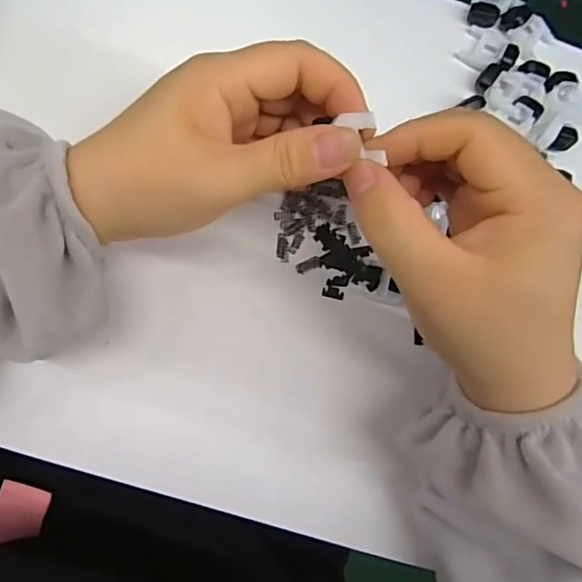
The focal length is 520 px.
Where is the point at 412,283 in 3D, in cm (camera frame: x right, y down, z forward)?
(4.1, -0.3, 19.3)

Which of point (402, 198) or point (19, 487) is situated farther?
point (19, 487)

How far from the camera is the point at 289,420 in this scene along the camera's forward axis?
0.926 feet

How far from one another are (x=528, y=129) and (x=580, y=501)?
0.199 meters

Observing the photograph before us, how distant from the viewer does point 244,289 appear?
0.900 feet

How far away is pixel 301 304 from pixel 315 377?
1.53 inches

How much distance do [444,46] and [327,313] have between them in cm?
17.1

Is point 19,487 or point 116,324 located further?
point 19,487

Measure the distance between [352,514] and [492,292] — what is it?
0.485 feet

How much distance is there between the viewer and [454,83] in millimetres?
310

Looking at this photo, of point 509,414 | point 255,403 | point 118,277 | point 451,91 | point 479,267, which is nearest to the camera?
point 479,267

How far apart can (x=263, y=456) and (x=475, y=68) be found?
0.810 feet

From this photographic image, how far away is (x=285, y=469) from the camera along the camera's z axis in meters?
0.280

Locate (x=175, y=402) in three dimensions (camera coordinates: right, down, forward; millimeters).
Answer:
(-61, 57, 270)

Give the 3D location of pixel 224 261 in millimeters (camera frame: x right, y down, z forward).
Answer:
(-36, -16, 271)

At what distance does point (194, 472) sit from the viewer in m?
0.271

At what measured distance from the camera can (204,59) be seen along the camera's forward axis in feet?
0.624

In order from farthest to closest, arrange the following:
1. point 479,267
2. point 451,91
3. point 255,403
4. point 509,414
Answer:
point 451,91 → point 255,403 → point 509,414 → point 479,267

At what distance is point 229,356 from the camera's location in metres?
0.276

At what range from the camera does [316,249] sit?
284 mm

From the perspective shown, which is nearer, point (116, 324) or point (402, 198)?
point (402, 198)

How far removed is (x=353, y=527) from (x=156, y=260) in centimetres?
16.8

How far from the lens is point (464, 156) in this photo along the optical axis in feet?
0.634
